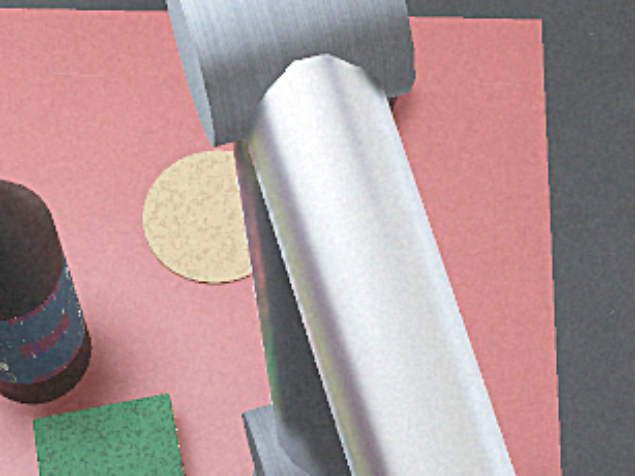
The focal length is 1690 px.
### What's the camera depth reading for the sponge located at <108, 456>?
1.096 meters.

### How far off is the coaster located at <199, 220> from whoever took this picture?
1.196 meters.

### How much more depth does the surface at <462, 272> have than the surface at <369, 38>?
0.516 meters.

